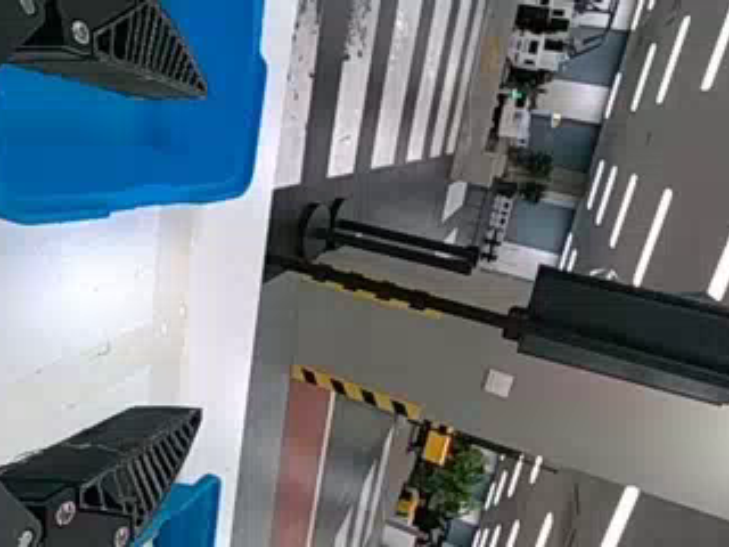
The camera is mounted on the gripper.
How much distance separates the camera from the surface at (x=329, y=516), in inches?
195.3 inches

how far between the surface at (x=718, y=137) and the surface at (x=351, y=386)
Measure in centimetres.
443.5 centimetres

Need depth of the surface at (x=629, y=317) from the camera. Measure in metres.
1.614 metres

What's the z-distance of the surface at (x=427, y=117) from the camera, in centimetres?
457.8 centimetres

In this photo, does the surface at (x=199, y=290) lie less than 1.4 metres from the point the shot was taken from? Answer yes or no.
Yes

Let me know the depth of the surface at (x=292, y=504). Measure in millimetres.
3699 millimetres

